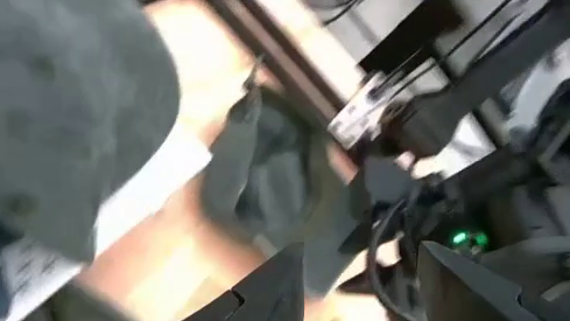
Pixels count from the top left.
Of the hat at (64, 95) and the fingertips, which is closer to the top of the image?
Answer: the hat at (64, 95)
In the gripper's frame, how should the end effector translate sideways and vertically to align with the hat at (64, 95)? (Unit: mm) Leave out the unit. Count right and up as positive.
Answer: [-135, 36]
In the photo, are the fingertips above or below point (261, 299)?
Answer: above
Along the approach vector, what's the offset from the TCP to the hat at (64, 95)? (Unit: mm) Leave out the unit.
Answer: 85
